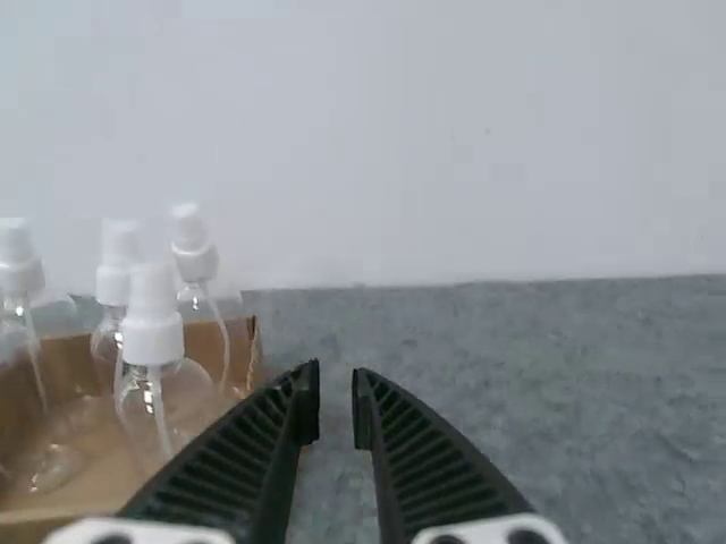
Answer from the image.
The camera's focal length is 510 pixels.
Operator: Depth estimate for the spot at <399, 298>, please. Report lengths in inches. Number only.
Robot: 18.5
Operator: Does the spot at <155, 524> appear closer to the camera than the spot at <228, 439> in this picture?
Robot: Yes.
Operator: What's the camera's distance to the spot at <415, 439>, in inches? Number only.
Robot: 3.9
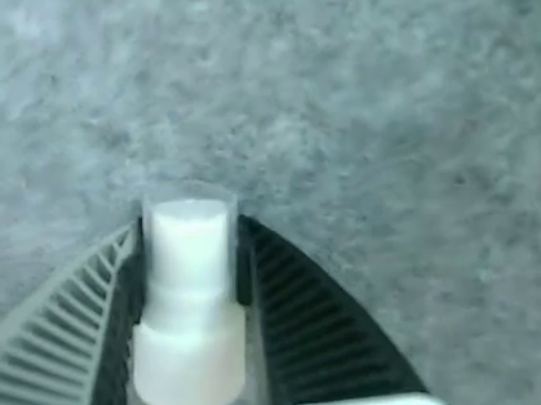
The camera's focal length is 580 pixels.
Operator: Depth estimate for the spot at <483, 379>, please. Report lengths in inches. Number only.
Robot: 5.6
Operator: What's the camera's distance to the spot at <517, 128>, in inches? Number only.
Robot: 4.7
